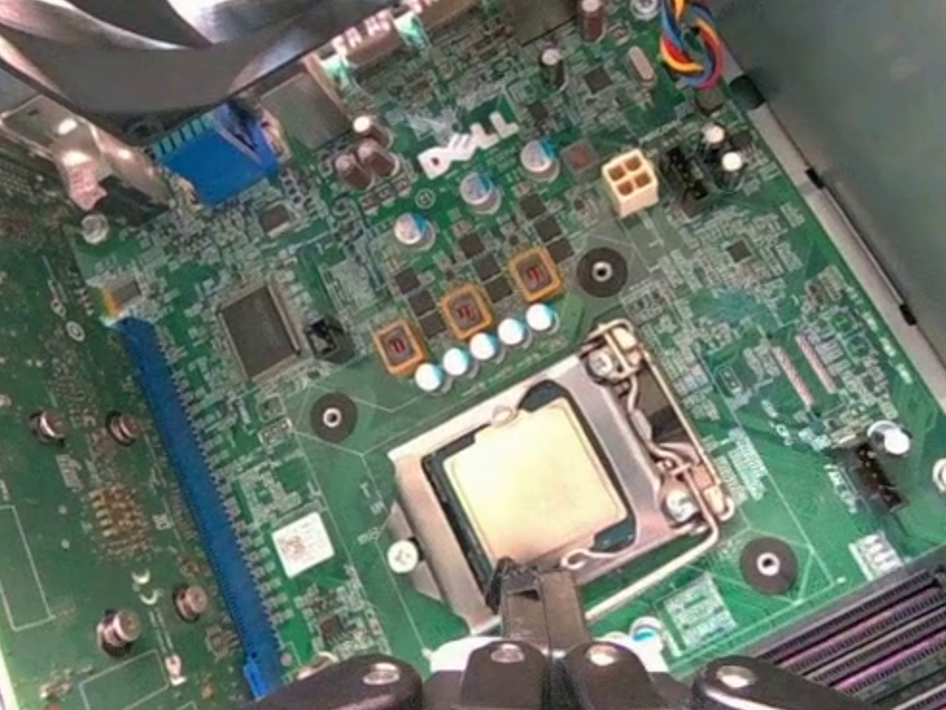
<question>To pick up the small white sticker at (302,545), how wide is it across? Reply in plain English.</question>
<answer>Something like 1.3 centimetres.</answer>
